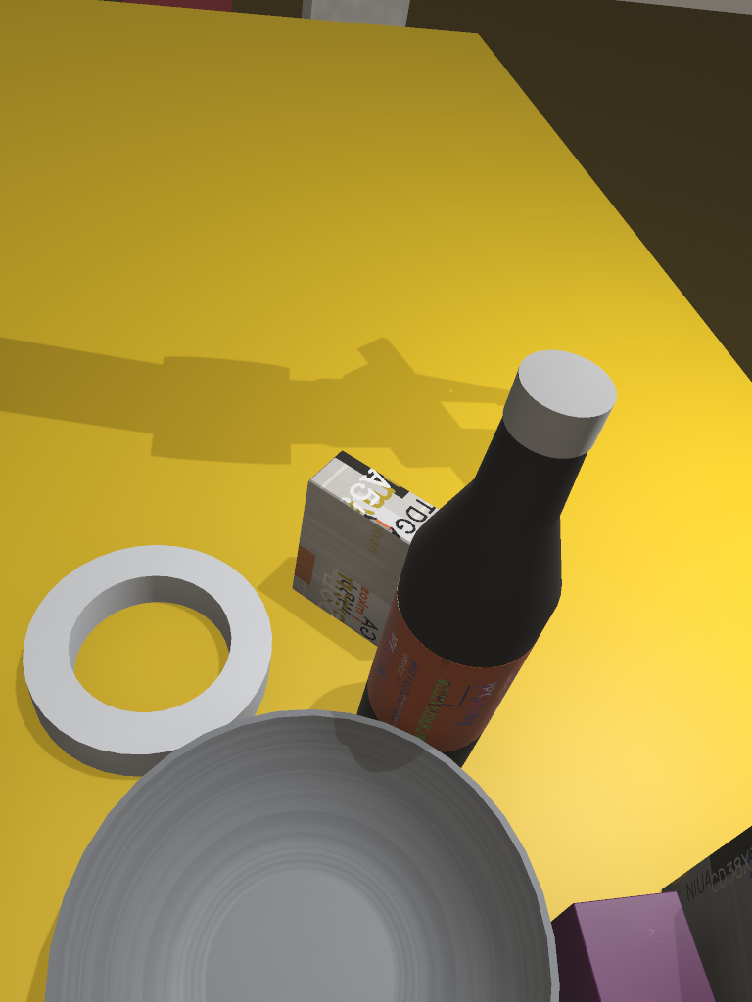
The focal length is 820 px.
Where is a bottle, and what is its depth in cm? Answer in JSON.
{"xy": [488, 563], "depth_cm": 27.8}
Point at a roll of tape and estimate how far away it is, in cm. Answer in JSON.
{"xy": [115, 592], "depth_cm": 41.6}
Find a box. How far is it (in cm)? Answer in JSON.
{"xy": [355, 542], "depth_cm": 39.6}
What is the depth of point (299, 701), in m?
0.413
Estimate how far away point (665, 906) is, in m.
0.317
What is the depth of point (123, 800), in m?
0.315
